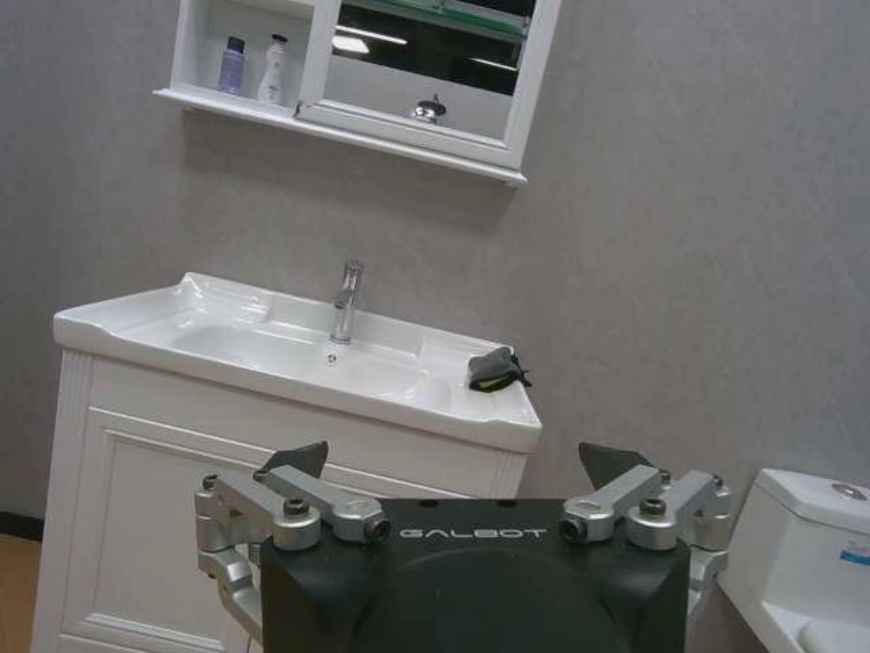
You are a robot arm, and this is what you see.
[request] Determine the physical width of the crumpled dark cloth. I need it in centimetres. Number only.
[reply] 11.1
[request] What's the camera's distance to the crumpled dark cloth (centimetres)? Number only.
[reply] 110.4
